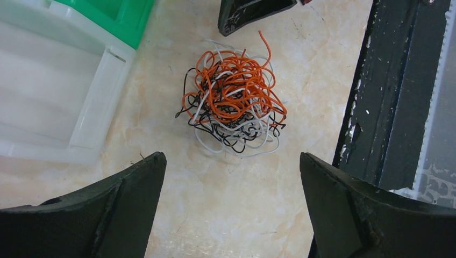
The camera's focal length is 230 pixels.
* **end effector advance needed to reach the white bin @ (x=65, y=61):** 13cm
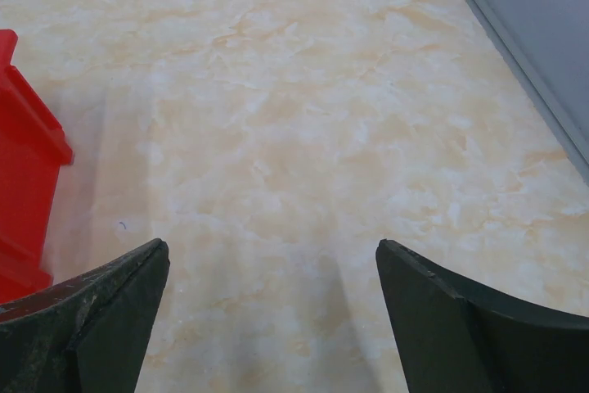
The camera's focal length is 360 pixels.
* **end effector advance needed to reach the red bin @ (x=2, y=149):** 5cm
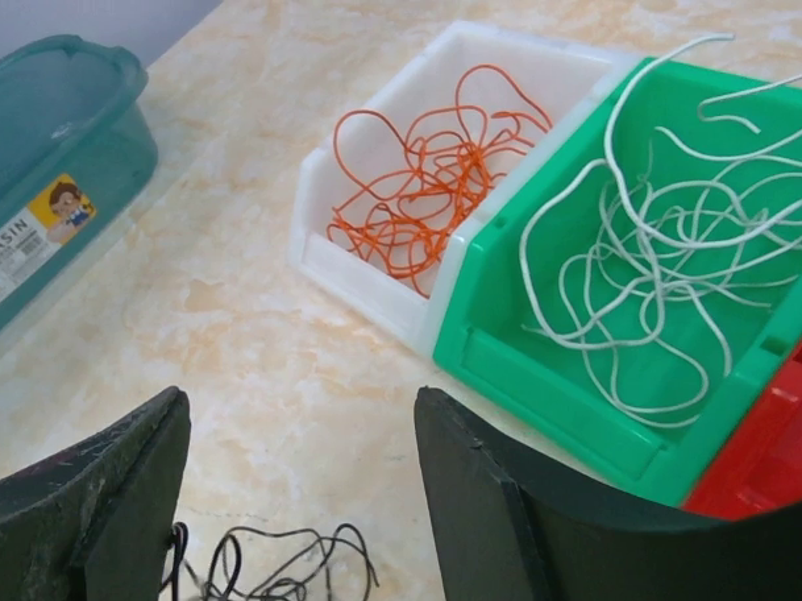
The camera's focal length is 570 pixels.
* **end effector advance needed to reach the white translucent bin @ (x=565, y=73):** 22cm
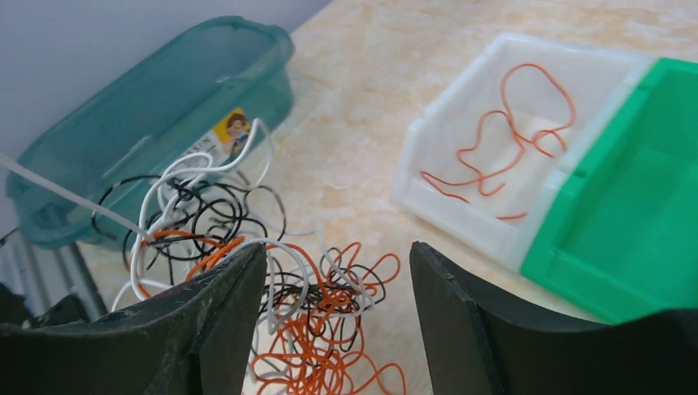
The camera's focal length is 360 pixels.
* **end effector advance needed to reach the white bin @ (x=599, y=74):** 18cm
